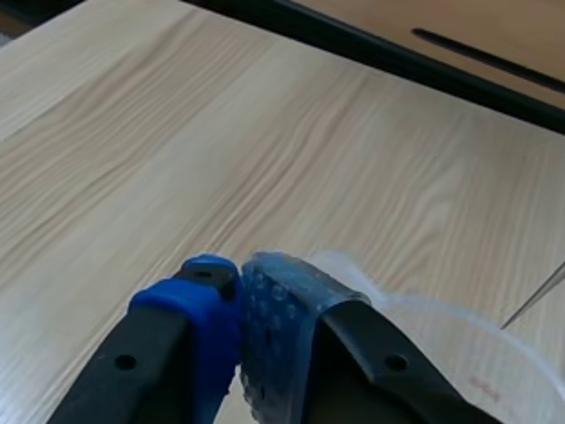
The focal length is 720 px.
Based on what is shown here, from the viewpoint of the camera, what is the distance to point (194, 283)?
106mm

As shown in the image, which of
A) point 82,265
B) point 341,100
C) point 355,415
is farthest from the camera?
point 341,100

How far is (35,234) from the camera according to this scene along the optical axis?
35.8 cm

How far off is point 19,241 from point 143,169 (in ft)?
0.316

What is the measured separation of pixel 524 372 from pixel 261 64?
1.212 feet

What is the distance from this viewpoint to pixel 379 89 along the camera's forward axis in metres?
0.560

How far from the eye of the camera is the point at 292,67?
0.560 meters

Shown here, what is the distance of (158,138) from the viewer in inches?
17.65

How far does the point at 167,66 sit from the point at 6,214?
203mm

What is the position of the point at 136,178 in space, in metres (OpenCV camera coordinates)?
(-0.085, -0.020, 0.412)

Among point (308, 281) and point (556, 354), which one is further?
point (556, 354)

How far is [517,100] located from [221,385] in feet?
1.723

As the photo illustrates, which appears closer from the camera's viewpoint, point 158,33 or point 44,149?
point 44,149

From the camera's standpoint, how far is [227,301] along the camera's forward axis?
0.108 meters

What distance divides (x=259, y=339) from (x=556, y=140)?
49.2 centimetres

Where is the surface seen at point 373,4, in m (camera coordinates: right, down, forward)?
(0.081, -0.188, 0.677)

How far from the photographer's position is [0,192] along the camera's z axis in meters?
0.377

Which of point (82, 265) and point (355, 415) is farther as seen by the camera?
point (82, 265)

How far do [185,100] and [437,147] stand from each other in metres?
0.175

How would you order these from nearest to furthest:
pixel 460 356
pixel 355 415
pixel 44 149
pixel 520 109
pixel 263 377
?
1. pixel 355 415
2. pixel 263 377
3. pixel 460 356
4. pixel 44 149
5. pixel 520 109

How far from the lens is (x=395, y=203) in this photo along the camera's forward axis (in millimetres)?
446

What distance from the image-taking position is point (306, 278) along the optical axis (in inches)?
4.12

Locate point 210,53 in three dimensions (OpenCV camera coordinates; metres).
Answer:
(-0.056, -0.121, 0.553)
